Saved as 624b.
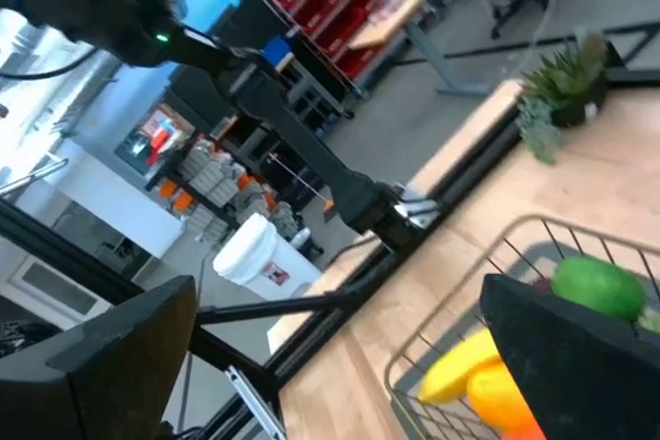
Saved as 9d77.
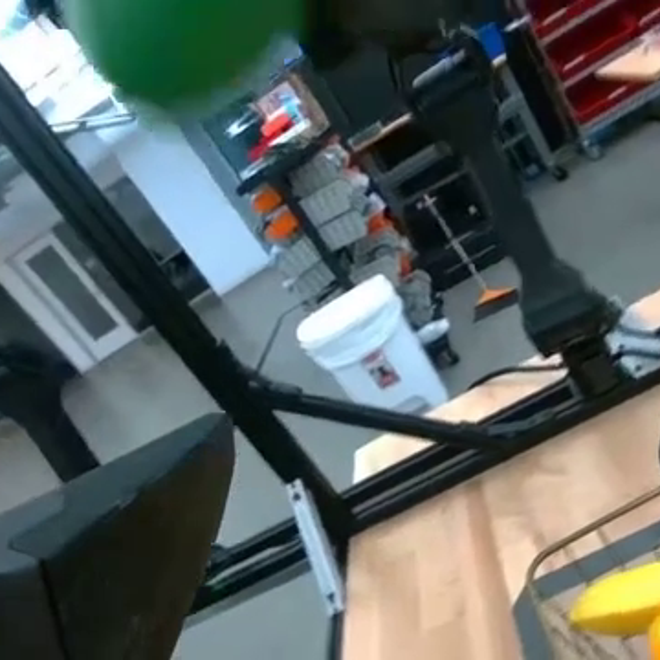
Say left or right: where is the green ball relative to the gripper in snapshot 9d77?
left
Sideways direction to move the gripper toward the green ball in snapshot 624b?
right
